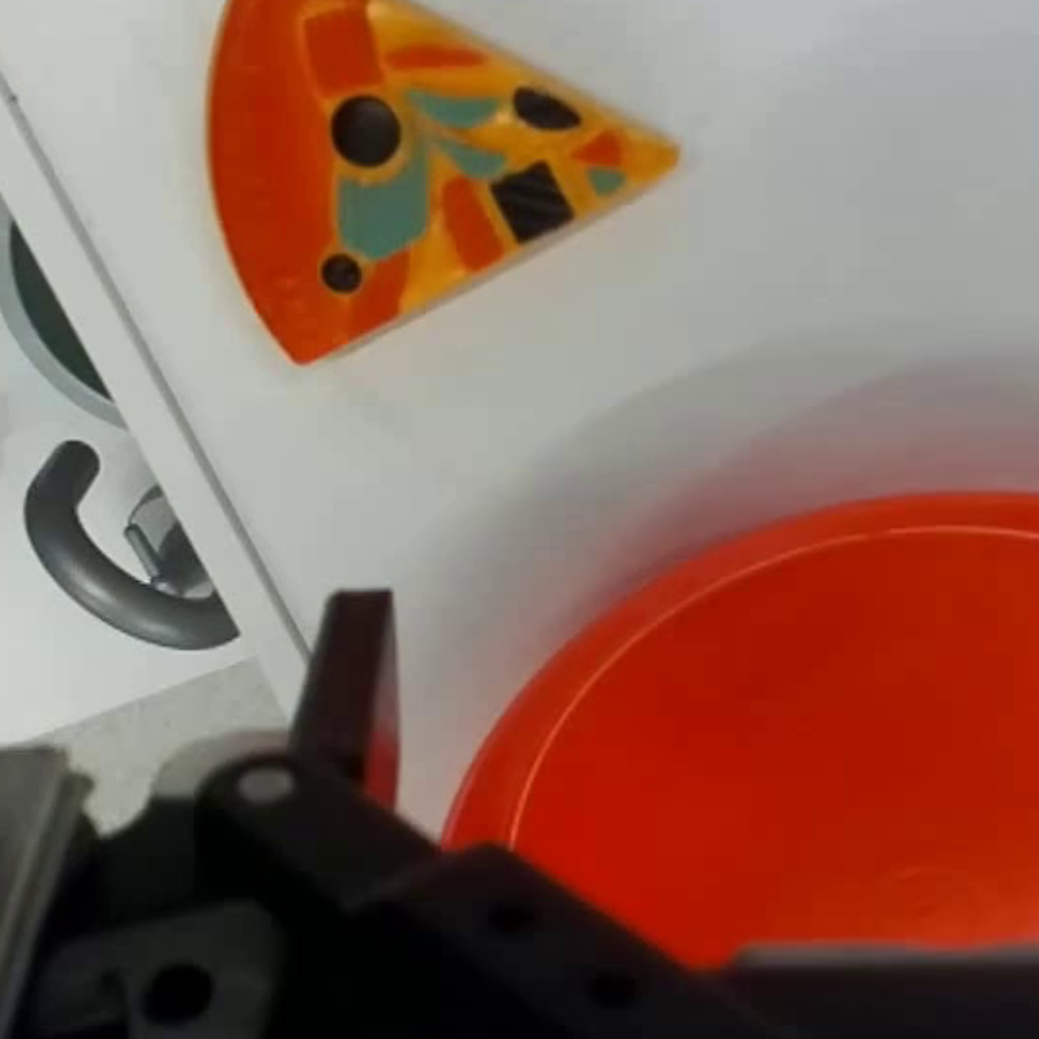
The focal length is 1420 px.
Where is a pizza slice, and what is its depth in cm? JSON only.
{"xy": [397, 175], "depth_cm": 22.5}
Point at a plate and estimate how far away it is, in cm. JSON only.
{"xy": [842, 716], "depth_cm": 25.5}
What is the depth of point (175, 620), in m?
0.519
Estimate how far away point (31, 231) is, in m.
0.240
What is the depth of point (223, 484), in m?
0.254
